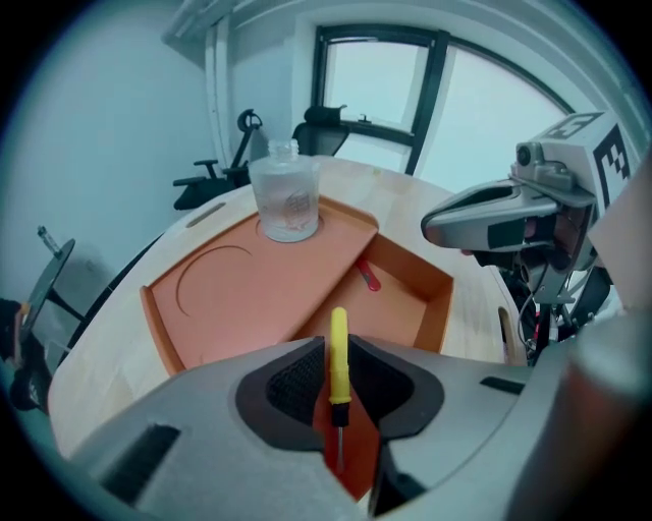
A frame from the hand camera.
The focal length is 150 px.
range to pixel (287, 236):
0.149 m
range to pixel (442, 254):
0.280 m
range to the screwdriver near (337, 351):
0.104 m
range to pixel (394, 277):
0.218 m
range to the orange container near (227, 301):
0.107 m
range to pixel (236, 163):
0.909 m
